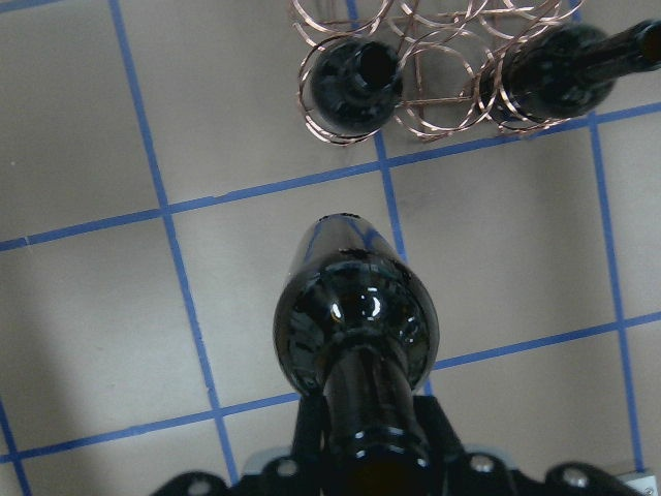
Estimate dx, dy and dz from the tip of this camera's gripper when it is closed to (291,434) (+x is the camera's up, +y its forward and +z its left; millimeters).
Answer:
(-162, 398, 63)

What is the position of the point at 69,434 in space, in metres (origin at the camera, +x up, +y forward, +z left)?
(-0.218, 0.547, 0.307)

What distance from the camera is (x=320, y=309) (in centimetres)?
18.8

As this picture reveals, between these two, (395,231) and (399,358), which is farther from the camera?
(395,231)

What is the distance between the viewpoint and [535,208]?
0.536 metres

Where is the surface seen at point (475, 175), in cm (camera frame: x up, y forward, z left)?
(7.7, 52.8, -15.4)

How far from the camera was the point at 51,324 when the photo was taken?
0.530 m

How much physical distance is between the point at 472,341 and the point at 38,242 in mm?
496

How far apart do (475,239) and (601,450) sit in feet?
1.011

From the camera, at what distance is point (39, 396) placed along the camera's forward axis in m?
0.540

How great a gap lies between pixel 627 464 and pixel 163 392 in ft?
1.855

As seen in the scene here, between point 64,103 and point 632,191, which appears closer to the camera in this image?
point 64,103

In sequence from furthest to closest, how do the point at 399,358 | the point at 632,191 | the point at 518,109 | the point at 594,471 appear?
the point at 632,191 > the point at 518,109 > the point at 399,358 > the point at 594,471

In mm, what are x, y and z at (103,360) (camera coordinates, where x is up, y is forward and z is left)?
(-130, 537, 263)

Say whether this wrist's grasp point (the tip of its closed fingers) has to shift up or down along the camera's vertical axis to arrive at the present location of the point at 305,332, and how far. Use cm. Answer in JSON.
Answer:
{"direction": "up", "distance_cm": 2.5}

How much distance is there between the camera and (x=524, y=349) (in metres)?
0.557

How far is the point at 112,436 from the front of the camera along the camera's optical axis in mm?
549

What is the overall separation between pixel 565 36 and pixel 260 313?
392 mm

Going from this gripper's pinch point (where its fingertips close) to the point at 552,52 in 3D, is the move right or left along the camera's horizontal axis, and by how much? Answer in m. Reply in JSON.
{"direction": "right", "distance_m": 0.151}

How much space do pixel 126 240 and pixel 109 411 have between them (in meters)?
0.200

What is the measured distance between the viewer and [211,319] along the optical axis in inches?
21.12

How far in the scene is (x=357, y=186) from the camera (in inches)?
20.64

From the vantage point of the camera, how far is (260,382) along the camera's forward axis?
548 mm

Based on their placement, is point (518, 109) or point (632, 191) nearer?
point (518, 109)

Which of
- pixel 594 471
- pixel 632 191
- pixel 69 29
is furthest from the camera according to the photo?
pixel 632 191

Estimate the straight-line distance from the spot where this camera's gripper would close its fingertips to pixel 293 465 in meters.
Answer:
0.053

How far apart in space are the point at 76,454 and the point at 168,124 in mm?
393
